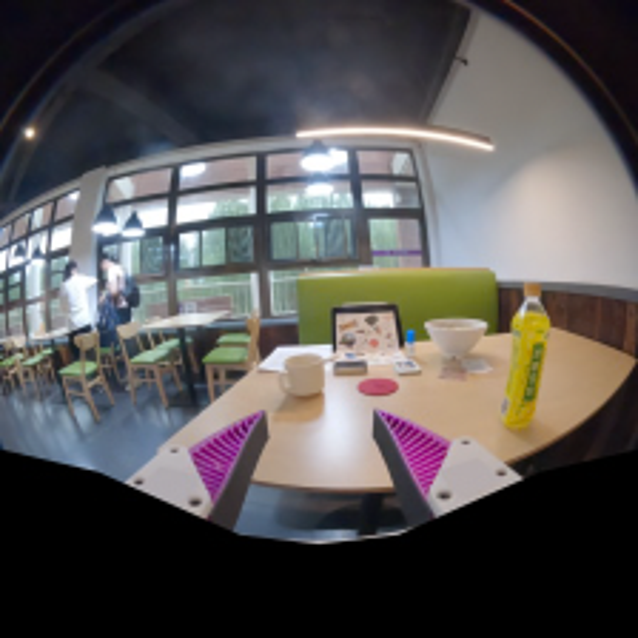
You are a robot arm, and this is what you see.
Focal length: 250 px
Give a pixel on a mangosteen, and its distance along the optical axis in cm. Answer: This photo doesn't show any mangosteen.
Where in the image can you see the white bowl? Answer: (457, 340)
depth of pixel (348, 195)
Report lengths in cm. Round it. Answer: ~328 cm
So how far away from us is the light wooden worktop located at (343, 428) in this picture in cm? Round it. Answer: ~38 cm
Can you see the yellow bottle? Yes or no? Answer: yes
